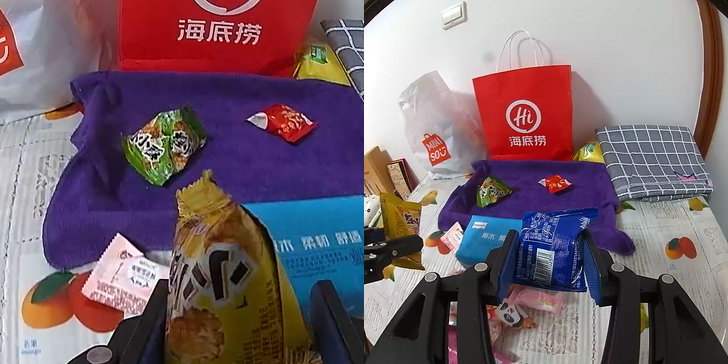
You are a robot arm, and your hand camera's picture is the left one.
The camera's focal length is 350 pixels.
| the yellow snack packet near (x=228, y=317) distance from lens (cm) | 8.3 |
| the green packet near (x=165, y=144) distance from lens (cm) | 31.8 |
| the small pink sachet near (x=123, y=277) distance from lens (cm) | 25.0 |
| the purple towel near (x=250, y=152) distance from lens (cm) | 36.7 |
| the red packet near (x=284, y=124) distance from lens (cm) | 37.2 |
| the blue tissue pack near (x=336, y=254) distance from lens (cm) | 22.2 |
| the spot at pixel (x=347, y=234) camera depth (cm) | 23.4 |
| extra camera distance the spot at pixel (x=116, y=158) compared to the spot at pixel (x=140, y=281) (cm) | 9.0 |
